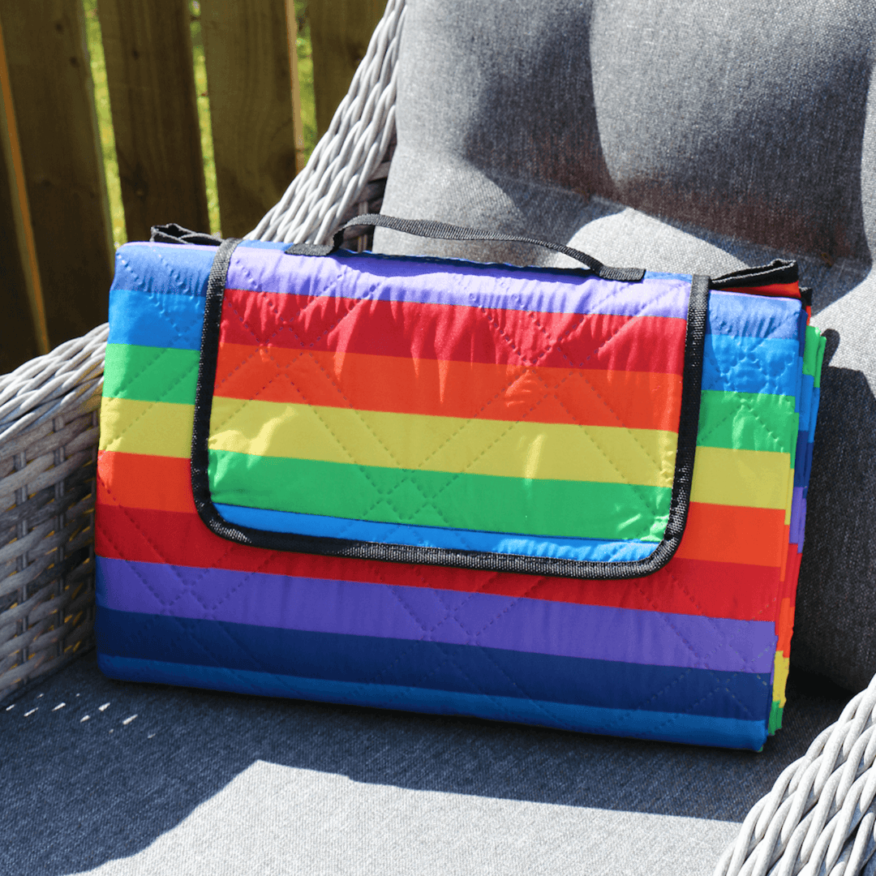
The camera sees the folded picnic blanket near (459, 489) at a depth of 70.0 cm.
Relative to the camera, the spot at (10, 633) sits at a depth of 74.1 cm.
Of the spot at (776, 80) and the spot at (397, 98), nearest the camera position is the spot at (776, 80).
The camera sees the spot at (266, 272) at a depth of 72.8 cm.
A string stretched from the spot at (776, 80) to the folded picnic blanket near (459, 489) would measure 28.1 cm.
